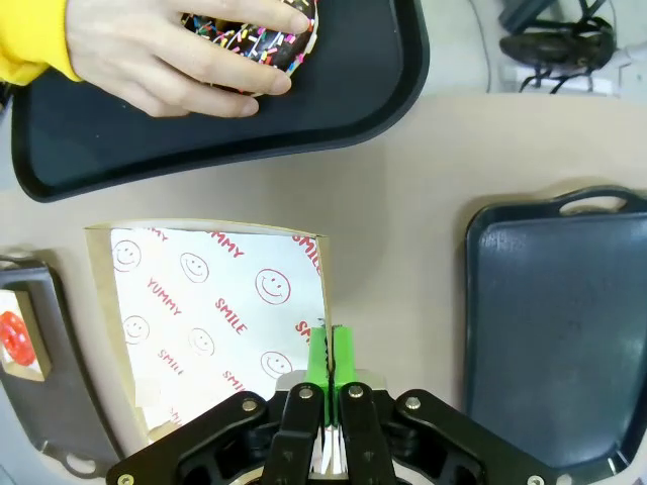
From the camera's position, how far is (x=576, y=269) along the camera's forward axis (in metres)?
0.311

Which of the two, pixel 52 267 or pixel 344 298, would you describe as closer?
pixel 344 298

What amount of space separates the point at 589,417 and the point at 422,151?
1.283 feet

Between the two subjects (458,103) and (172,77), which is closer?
(172,77)

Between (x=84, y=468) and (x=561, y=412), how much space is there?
2.516 feet

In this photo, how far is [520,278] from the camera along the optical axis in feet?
1.055

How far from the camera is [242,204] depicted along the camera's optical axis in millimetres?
351

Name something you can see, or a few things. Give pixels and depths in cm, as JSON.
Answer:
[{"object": "box", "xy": [218, 313], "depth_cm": 16.0}]

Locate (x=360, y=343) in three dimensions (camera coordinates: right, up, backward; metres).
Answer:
(0.036, -0.095, -0.364)

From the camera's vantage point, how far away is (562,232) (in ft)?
1.007

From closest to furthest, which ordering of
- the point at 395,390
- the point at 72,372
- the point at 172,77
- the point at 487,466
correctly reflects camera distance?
the point at 487,466 → the point at 172,77 → the point at 395,390 → the point at 72,372

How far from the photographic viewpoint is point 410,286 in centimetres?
34.4

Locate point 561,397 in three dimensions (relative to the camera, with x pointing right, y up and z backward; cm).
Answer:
(27.6, -17.2, -33.9)

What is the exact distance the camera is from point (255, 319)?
6.19 inches

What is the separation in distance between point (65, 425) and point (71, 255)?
13.33 inches

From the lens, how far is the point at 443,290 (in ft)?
1.118

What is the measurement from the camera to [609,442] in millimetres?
345

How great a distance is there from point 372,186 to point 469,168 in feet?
0.304
